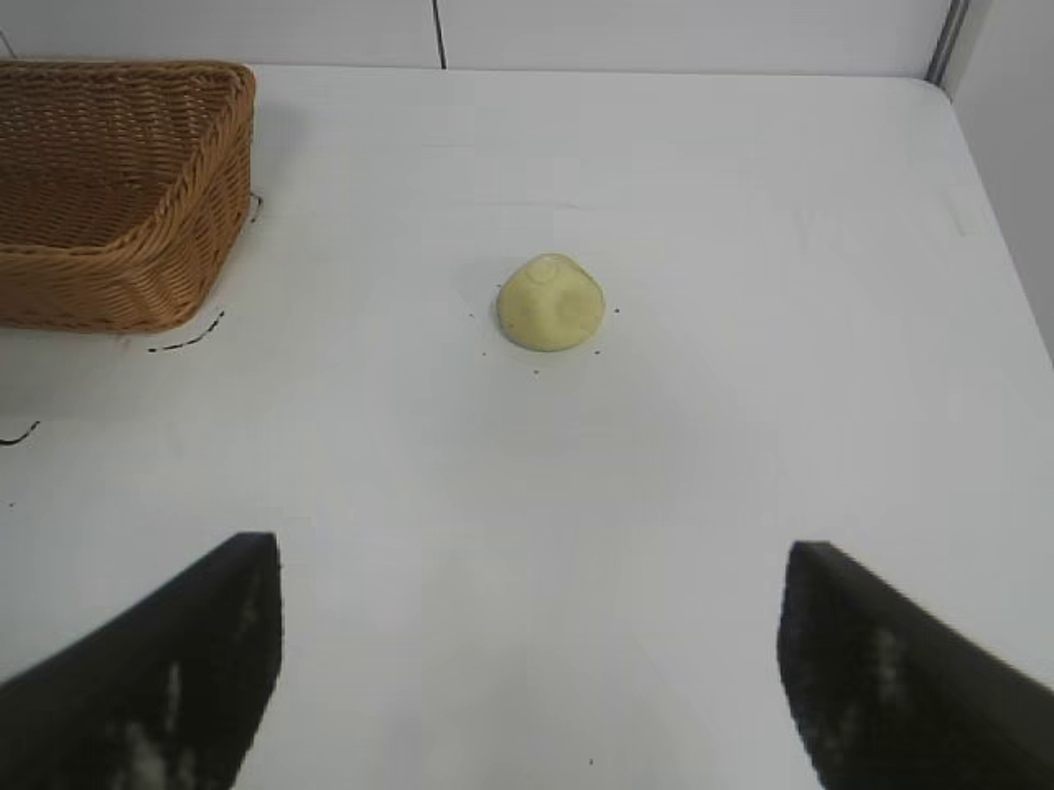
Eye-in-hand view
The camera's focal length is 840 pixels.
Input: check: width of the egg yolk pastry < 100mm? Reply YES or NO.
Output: YES.
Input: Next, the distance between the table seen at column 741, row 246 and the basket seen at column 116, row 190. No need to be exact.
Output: Approximately 426mm.
